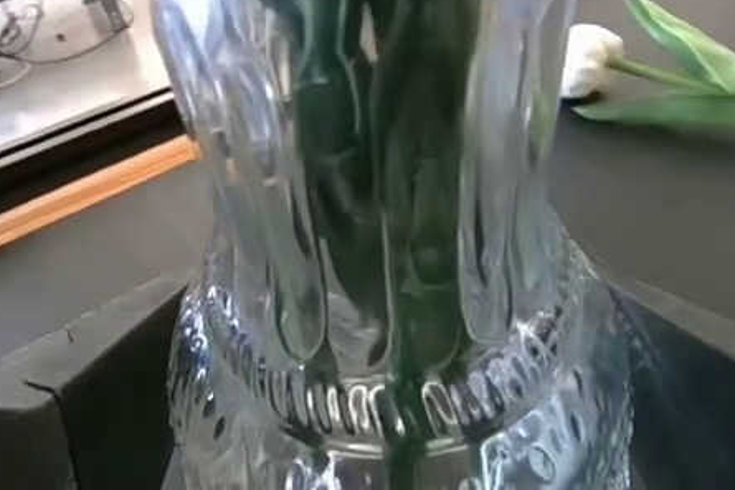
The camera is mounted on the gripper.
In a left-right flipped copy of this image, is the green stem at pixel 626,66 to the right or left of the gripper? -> left
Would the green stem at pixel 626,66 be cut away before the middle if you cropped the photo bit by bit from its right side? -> yes
